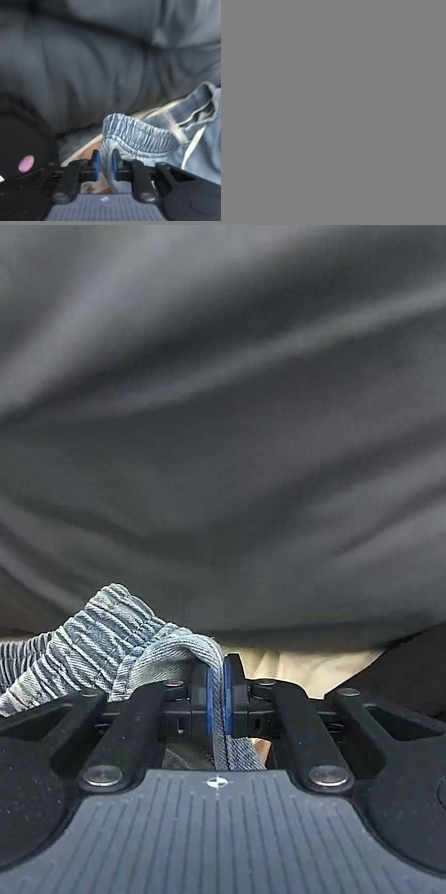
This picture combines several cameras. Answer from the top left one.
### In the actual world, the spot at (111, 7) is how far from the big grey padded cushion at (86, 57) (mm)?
84

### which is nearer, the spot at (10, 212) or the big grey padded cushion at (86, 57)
spot at (10, 212)

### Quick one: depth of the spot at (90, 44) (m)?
0.200

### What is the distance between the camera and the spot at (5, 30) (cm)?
12.7

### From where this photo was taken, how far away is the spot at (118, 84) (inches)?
10.9

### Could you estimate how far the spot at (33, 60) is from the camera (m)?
0.165

